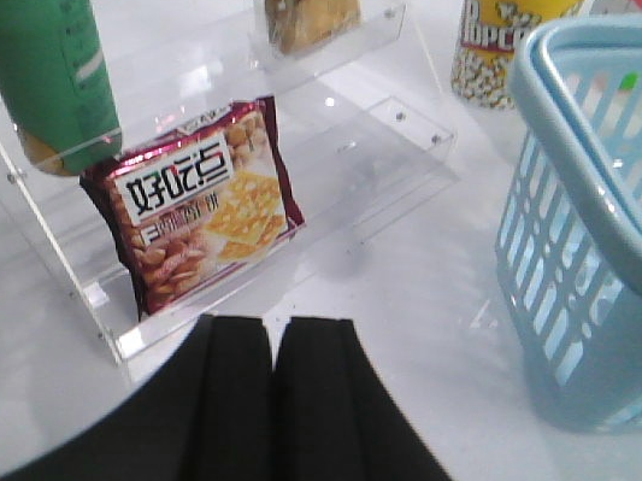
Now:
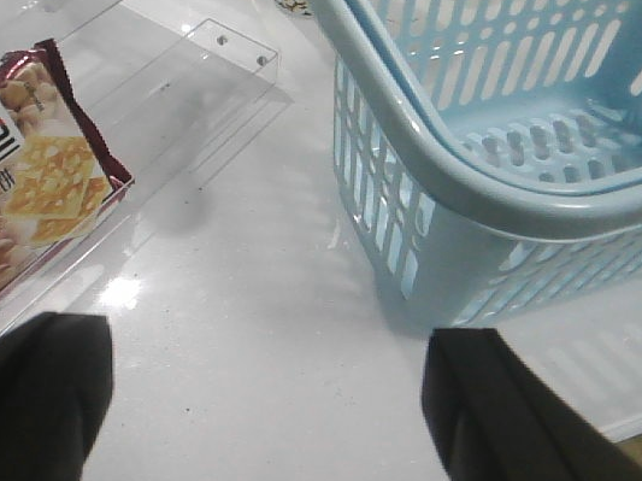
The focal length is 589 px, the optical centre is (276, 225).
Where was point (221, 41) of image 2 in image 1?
[399, 118]
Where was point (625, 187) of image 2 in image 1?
out of view
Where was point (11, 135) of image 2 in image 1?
[225, 167]
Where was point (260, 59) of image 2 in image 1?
[435, 138]
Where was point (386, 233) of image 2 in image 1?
[548, 317]
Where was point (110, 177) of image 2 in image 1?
[287, 217]
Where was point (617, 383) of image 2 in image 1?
out of view
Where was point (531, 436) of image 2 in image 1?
on the gripper
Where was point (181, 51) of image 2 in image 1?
[360, 119]
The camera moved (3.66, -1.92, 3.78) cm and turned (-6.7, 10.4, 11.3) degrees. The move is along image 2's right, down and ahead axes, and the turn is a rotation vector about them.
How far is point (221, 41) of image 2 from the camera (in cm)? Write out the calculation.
Same point in image 1: (399, 118)
Lens distortion: small
With the camera's turn undone = (399, 118) rotated by (6.7, -10.4, -11.3) degrees = (263, 36)
Disparity in x = 263 - 221 = 42 px
Pixels from centre = 263 - 276 = -13 px
Depth = (focal length · move right - pixels from centre · move ahead) / disparity = (589 · 3.66 - (-13) · 3.78) / 42 = (2155.74 - (-49.14)) / 42 = 2204.88 / 42 = 52.5 cm
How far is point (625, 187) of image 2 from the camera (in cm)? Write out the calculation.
Same point in image 1: out of view, so can't triangulate
Depth ≈ 22.3 cm
